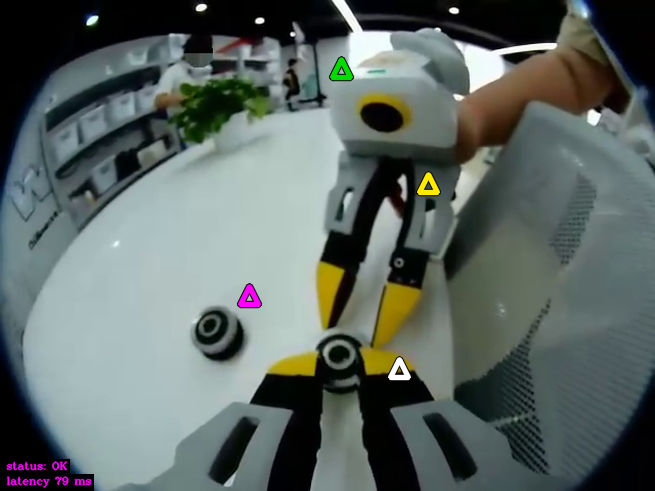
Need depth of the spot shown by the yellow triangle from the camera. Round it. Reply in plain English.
The distance between the lens and the spot shown by the yellow triangle is 12 cm.
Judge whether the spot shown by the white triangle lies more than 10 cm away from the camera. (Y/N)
N
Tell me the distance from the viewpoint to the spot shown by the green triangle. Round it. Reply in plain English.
The distance from the camera to the spot shown by the green triangle is 355 cm.
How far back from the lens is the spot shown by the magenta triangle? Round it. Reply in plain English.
The camera sees the spot shown by the magenta triangle at a depth of 19 cm.
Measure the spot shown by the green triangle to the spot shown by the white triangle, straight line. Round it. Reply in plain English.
The segment joining the spot shown by the green triangle and the spot shown by the white triangle has a length of 536 cm.
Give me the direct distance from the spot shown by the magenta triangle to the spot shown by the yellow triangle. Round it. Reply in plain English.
The 3D distance between the spot shown by the magenta triangle and the spot shown by the yellow triangle comes to 17 cm.
